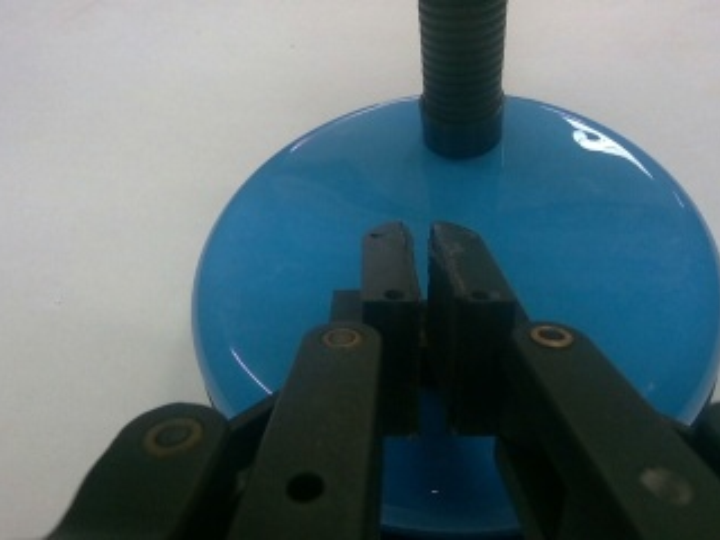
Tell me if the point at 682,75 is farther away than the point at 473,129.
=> yes
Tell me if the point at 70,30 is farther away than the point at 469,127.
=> yes
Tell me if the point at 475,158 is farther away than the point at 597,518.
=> yes
